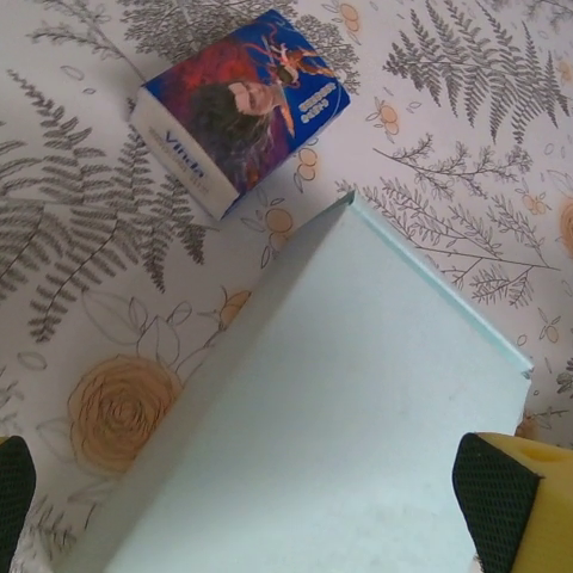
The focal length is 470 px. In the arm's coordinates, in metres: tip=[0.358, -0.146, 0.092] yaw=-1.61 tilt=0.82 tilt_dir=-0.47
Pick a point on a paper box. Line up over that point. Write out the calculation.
Paper box: at (325, 406)
Going straight down, the gripper lands at: (195, 449)
Offset right in the picture ≈ 0.040 m
Offset up in the picture ≈ 0.011 m
Picture right, in the arm's axes = (cos(yaw), sin(yaw)) = (cos(-1.61), sin(-1.61)) = (-0.039, -0.999)
Picture up, in the arm's axes = (-sin(yaw), cos(yaw)) = (0.999, -0.039)
Move = offset right * picture right + offset up * picture up = 0.040 * (-0.039, -0.999) + 0.011 * (0.999, -0.039) = (0.009, -0.040) m
New position = tip + move = (0.358, -0.146) + (0.009, -0.040) = (0.367, -0.186) m
Length of the move = sqrt(0.009^2 + (-0.040)^2) = 0.041 m
Lined up already (within 0.02 m)? 0.041 >= 0.02, so no
